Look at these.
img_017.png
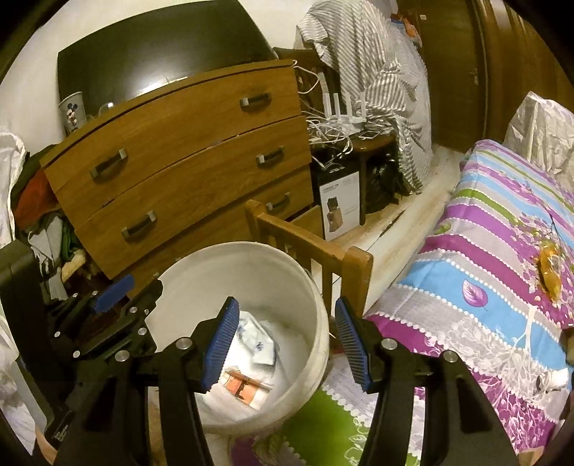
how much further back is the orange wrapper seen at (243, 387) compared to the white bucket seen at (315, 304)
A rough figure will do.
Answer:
About 3 inches.
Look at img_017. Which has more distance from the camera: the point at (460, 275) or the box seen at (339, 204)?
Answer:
The box seen at (339, 204) is further away.
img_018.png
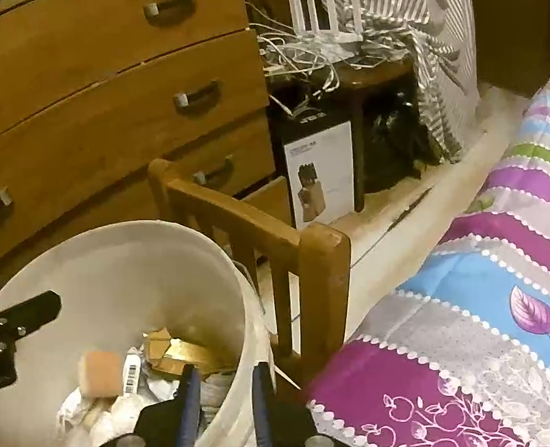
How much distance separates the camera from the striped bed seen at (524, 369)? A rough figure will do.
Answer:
Looks like 7 inches.
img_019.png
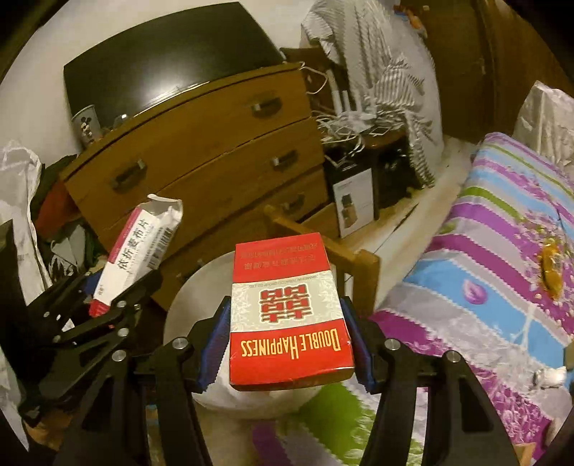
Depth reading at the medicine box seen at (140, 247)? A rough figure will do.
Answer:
The depth is 6 inches.
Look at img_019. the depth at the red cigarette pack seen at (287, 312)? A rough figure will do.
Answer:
It's roughly 4 inches from the lens.
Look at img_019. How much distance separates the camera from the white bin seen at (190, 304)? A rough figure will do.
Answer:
Its depth is about 12 inches.
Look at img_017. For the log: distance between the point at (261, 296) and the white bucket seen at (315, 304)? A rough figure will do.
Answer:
Around 6 inches, point to point.
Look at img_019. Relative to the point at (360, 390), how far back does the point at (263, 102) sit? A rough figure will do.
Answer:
Roughly 14 inches farther from the camera.
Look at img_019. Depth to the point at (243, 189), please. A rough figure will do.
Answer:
About 25 inches.
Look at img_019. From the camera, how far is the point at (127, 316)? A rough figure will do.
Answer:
Depth: 4 inches.
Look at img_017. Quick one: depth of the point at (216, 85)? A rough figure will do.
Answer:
Roughly 17 inches.
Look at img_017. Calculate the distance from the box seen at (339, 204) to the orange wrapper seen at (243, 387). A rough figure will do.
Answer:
I get 31 inches.
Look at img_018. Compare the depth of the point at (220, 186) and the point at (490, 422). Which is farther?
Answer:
That's the point at (220, 186).
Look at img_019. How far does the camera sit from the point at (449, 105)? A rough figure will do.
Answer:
I'd say 55 inches.
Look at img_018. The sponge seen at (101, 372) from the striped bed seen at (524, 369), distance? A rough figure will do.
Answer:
The distance is about 14 inches.
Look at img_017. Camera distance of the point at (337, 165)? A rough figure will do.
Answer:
34 inches or so.
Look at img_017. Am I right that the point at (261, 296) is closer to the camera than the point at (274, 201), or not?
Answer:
yes
